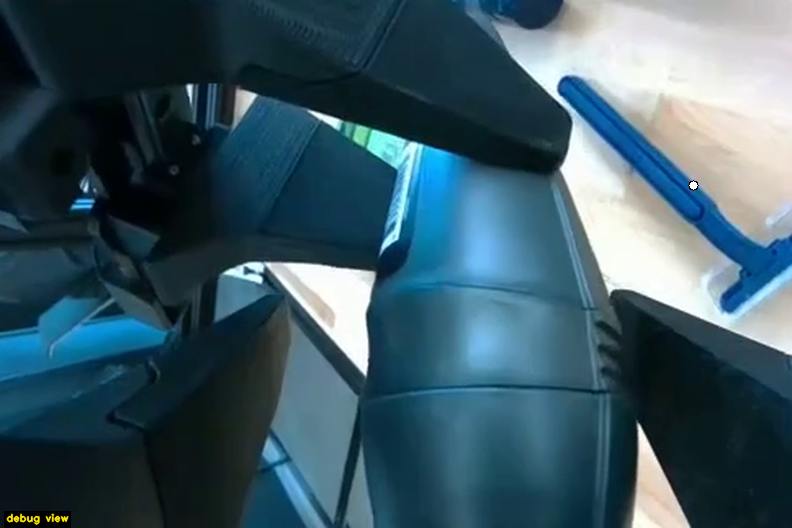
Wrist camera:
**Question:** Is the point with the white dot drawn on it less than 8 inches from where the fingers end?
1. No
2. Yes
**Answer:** 2

